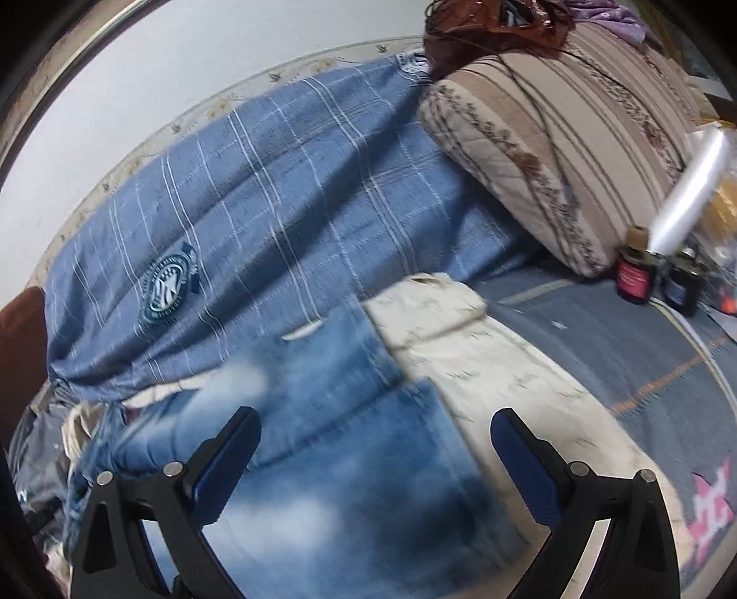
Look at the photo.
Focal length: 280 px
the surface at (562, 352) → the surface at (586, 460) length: 109mm.
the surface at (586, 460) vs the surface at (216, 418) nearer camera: The surface at (586, 460).
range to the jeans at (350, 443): 202mm.
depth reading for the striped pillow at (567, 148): 208mm.
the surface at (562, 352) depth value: 221mm.
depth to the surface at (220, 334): 403mm.
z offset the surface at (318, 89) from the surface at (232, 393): 90mm.
